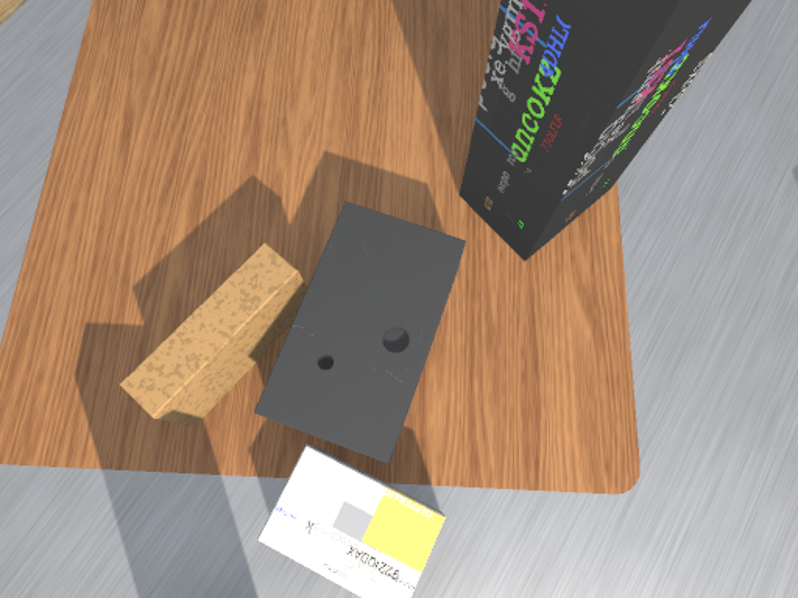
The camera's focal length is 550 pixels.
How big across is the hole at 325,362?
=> 0.8 cm
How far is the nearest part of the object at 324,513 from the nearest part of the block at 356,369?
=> 0.5 cm
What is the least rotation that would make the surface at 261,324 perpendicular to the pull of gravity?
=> 90 degrees
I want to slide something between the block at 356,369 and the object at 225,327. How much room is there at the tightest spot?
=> 0.6 cm
